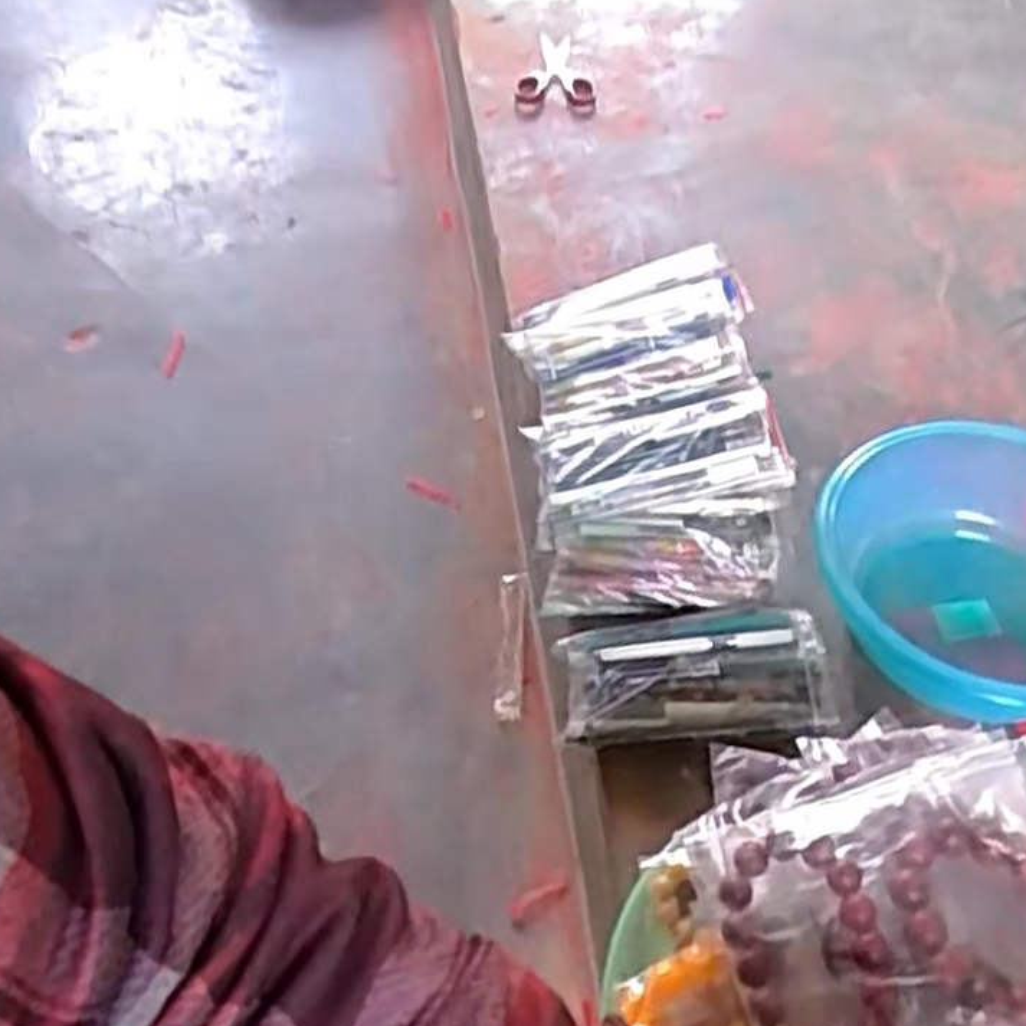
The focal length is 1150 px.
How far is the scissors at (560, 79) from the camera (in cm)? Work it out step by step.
Opposite edges: (514, 90), (596, 90)
True size parallel to the image plane ~ 8.6 cm
Size in pixels = 596 - 514 = 82 px
Distance from the camera = focal length * true size / size in pixels = 1150 * 8.6 / 82 = 120.6 cm
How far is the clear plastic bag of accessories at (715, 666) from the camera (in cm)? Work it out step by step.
Opposite edges: (563, 679), (832, 668)
True size parallel to the image plane ~ 16.6 cm
Size in pixels = sqrt((832 - 563)**2 + (679 - 668)**2) = 269 px
Distance from the camera = focal length * true size / size in pixels = 1150 * 16.6 / 269 = 71.0 cm
